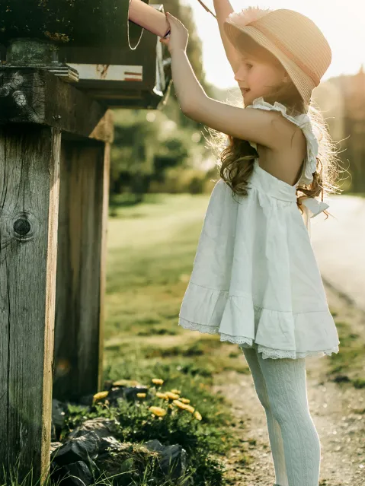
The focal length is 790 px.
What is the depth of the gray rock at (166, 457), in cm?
329.5
